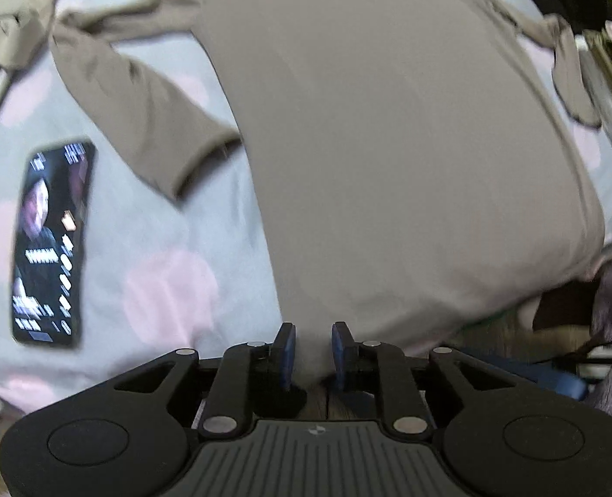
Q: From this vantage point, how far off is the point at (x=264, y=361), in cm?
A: about 10.1 cm
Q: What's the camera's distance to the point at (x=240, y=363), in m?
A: about 0.090 m
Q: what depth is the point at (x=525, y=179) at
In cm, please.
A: about 25.8 cm
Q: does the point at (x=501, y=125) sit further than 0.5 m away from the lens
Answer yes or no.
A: no
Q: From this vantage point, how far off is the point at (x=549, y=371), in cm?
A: about 31.3 cm
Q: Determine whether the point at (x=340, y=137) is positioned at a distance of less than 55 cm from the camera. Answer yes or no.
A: yes
